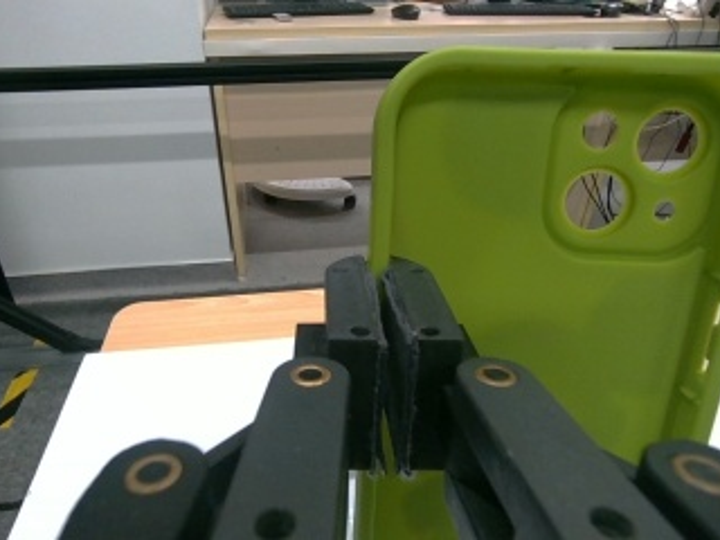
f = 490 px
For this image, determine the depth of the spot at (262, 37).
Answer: 118.4 centimetres.
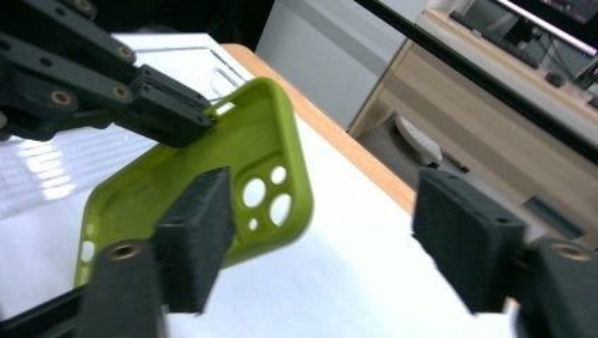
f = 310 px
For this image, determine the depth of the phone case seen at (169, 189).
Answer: 16.0 centimetres.
